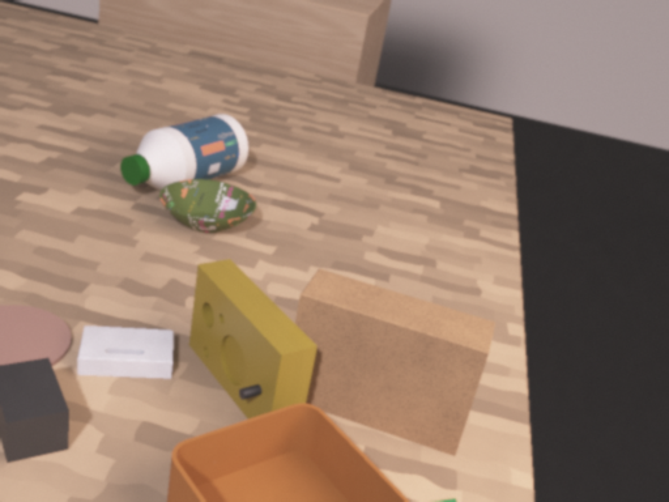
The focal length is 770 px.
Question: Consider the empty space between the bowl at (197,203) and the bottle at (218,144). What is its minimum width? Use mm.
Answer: 5 mm

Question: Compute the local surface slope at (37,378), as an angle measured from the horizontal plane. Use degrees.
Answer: 0°

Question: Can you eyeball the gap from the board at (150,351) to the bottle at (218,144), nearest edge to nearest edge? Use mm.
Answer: 239 mm

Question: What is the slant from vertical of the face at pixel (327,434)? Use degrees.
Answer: 0°

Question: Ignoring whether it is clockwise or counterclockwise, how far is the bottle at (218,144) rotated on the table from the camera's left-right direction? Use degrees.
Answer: 57°

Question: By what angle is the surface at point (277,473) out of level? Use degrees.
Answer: 0°

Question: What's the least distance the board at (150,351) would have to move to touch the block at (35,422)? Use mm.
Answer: 28 mm

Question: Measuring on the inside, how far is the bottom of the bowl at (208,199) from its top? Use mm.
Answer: 25 mm

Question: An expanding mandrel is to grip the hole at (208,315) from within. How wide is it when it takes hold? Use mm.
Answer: 19 mm

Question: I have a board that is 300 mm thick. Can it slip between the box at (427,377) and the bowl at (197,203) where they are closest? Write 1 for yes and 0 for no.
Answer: 0

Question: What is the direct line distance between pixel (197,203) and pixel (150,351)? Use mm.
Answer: 270 mm

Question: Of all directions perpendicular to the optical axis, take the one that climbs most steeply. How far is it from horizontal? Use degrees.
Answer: 63°

